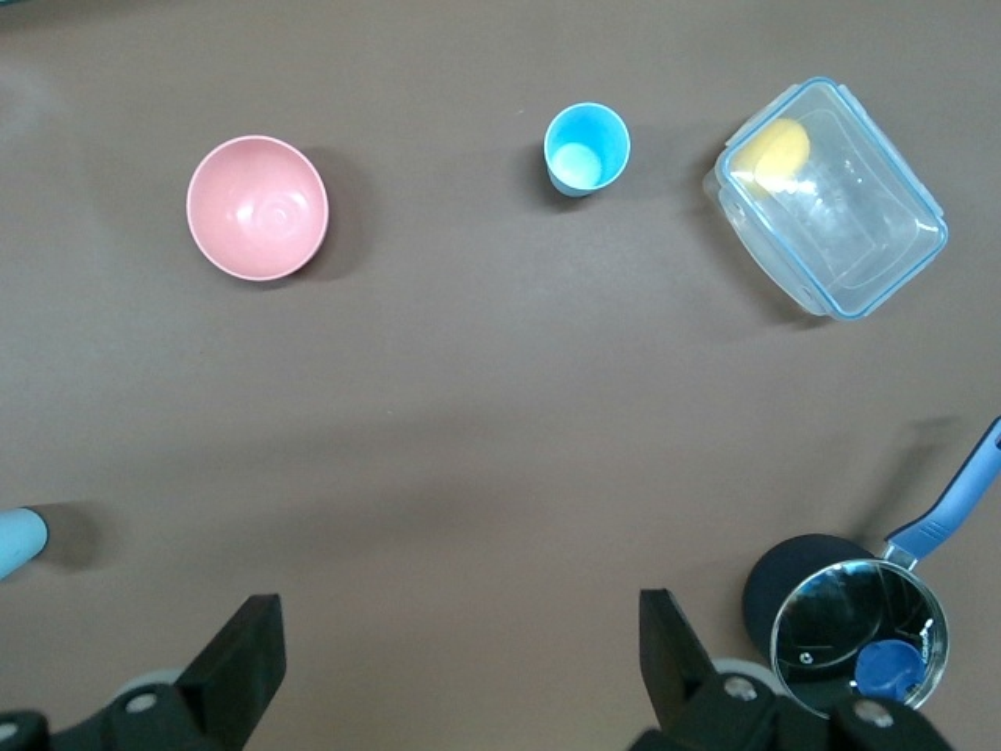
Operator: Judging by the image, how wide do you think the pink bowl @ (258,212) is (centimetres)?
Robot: 13 cm
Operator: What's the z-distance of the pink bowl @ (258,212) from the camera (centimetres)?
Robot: 60 cm
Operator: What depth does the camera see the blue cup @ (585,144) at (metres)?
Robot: 0.60 m
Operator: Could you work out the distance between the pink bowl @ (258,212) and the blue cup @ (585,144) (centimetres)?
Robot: 33 cm
